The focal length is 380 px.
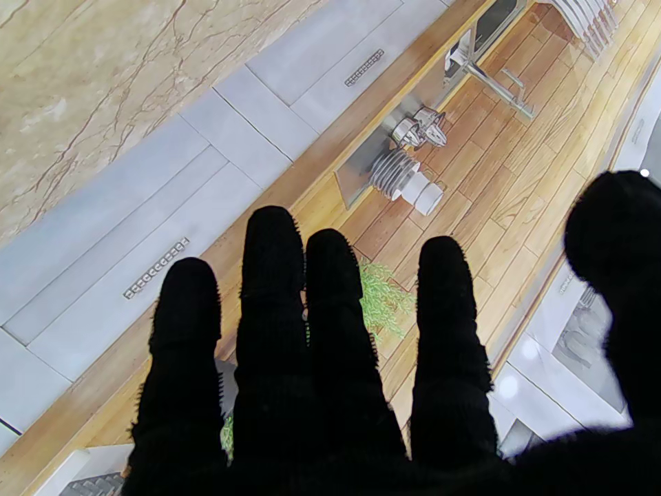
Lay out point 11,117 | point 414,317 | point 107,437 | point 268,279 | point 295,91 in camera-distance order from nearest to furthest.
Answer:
point 268,279 → point 11,117 → point 107,437 → point 414,317 → point 295,91

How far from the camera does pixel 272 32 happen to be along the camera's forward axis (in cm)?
40.9

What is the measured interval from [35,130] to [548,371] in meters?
0.535

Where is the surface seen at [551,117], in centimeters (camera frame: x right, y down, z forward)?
(32.1, -18.9, 53.0)

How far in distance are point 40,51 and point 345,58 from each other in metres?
0.358

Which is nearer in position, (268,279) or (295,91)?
(268,279)

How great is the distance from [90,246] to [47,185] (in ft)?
0.240

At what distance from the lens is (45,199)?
0.318 m

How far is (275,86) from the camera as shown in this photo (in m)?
0.446

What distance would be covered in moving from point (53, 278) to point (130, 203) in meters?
0.094

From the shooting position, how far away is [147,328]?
0.366 meters

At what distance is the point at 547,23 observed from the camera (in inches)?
22.64

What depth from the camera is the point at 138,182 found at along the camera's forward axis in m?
0.382

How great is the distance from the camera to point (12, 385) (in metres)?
0.322

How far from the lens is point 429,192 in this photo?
462 mm

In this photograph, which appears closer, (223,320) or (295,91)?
(223,320)

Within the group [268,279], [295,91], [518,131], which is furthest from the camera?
[518,131]

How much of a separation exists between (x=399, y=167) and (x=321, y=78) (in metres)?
0.146

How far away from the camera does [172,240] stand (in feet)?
1.265

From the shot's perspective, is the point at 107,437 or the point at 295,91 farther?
the point at 295,91

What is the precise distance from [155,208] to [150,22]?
7.24 inches

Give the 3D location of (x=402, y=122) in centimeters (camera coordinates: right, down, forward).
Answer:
(9.2, -15.9, 47.5)

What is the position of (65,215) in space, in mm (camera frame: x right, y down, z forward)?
(-244, -30, 355)
